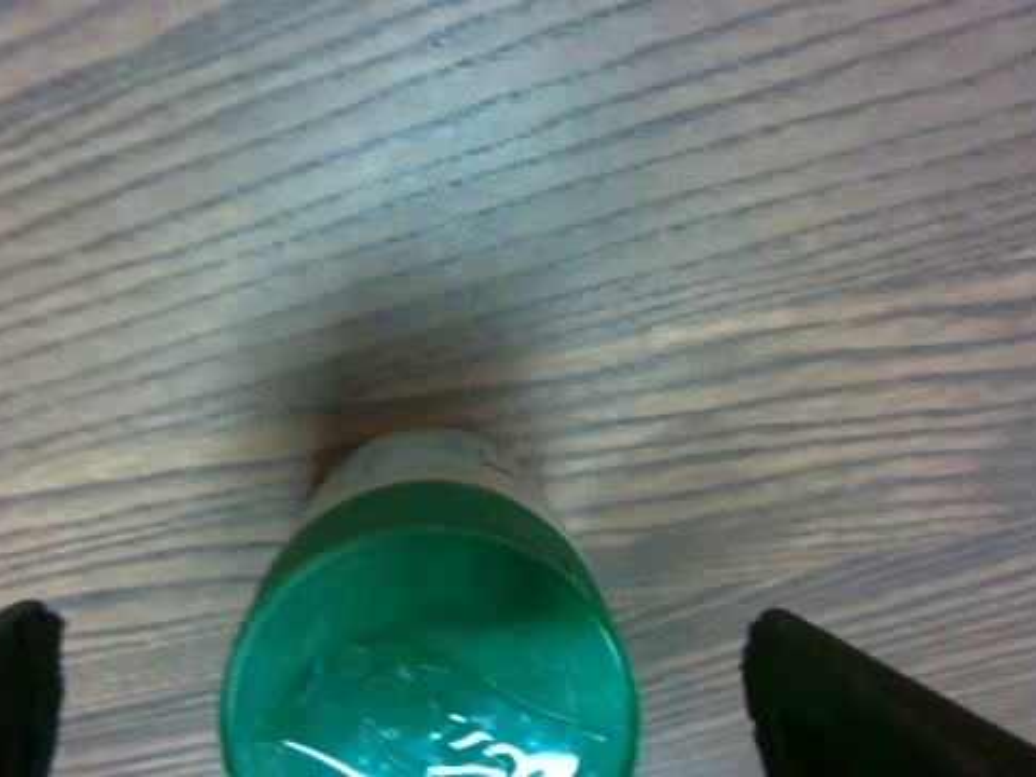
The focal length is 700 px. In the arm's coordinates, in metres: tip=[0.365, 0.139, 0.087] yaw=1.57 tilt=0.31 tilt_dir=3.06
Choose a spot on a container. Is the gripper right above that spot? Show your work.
Container: pixel (430, 661)
Where the gripper would land: (420, 642)
Gap right in the picture ≈ 0.001 m
Gap up in the picture ≈ 0.000 m
Picture right, in the arm's axes = (cos(yaw), sin(yaw)) = (cos(1.57), sin(1.57)) = (0.001, 1.000)
Picture up, in the arm's axes = (-sin(yaw), cos(yaw)) = (-1.000, 0.001)
Move = gap right × picture right + gap up × picture up = 0.001 × (0.001, 1.000) + 0.000 × (-1.000, 0.001) = (0.000, 0.001) m
Goal = tip + move = (0.365, 0.139) + (0.000, 0.001) = (0.365, 0.140) m
Distance to move = √(0.000² + 0.001²) = 0.001 m
Lined up (within 0.02 m)? 0.001 < 0.02, so yes
